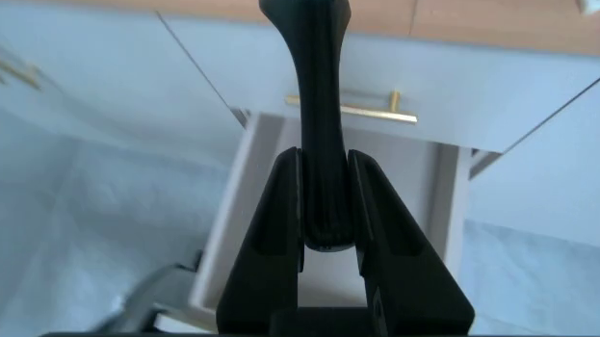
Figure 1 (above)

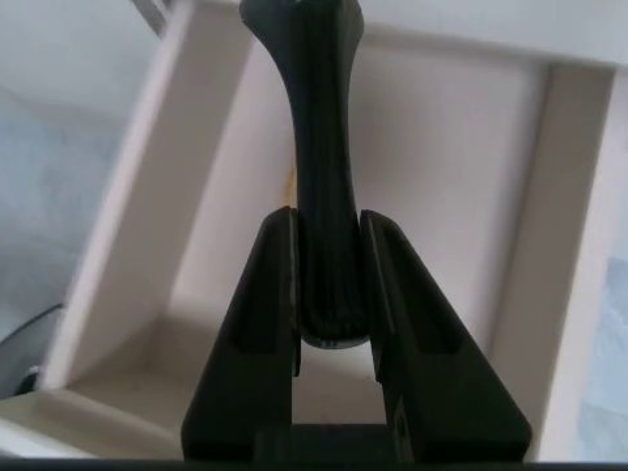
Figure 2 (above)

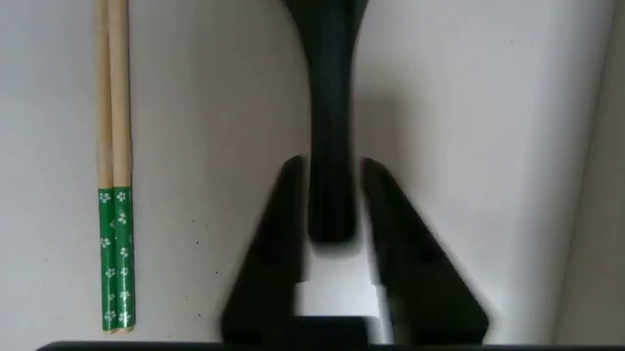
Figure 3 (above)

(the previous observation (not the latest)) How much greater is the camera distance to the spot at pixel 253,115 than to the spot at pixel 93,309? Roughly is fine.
135 mm
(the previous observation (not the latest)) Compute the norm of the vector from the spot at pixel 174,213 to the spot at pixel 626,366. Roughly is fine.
825 mm
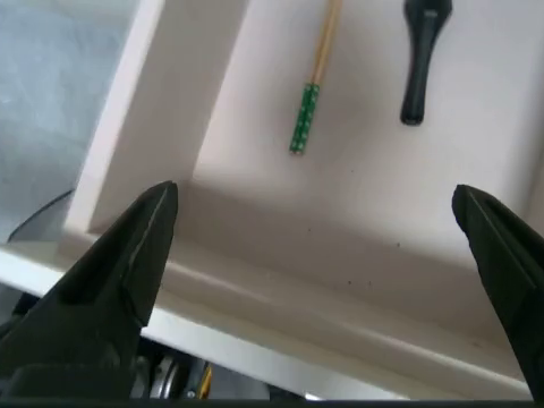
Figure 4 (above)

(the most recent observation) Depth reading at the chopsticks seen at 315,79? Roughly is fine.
398 mm
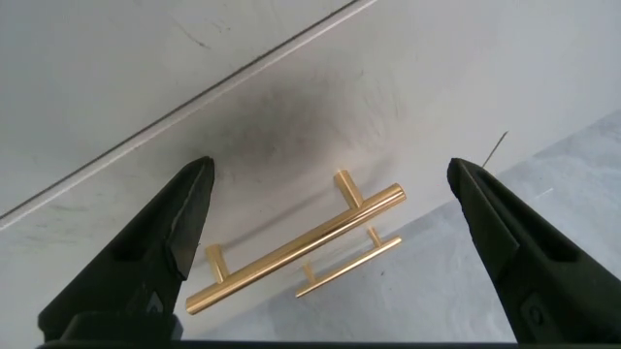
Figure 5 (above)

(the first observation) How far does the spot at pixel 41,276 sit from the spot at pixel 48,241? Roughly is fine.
126 mm
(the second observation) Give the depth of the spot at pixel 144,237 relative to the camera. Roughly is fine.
382 mm
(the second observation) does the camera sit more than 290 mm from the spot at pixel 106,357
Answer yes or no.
yes
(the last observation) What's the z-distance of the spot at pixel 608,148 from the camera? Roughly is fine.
580 mm
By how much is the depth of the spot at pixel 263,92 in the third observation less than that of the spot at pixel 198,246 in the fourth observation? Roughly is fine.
218 mm
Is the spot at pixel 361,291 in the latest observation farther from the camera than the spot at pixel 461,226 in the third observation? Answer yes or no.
yes
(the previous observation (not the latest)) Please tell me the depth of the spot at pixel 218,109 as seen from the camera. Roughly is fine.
410 mm
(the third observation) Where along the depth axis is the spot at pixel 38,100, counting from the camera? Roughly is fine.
169 mm
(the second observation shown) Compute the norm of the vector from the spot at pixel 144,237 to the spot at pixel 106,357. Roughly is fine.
113 mm
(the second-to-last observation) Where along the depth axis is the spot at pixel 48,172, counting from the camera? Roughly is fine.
895 mm
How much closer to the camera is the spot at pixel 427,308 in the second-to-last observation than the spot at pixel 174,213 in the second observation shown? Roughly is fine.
63 mm
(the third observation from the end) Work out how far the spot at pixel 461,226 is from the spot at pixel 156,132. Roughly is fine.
174 mm
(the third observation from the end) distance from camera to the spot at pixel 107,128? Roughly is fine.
170 mm
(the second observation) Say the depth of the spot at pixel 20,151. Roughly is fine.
977 mm
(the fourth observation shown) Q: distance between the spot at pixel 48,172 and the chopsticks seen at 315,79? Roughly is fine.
762 mm
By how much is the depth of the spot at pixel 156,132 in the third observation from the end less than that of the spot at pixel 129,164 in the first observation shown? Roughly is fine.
1020 mm
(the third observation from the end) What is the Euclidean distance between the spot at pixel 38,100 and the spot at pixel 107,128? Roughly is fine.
40 mm
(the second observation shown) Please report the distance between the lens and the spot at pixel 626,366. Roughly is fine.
780 mm
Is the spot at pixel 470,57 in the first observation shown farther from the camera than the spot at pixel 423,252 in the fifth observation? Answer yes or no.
no
